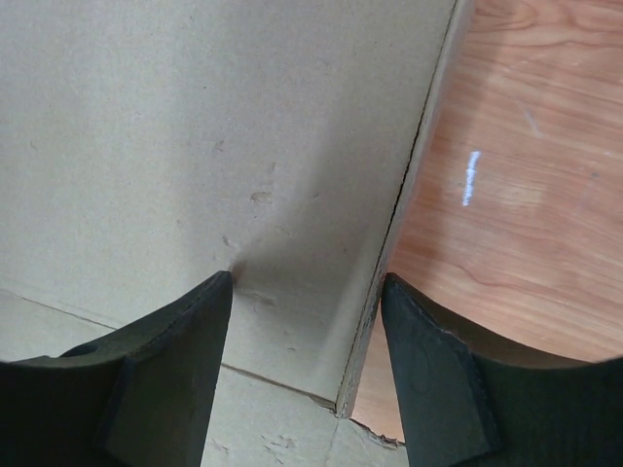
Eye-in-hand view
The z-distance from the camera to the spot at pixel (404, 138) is 5.7 inches.
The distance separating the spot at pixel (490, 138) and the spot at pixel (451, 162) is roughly 0.8 inches.
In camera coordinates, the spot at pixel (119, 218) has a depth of 6.6 inches.
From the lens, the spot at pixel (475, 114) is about 6.6 inches away.
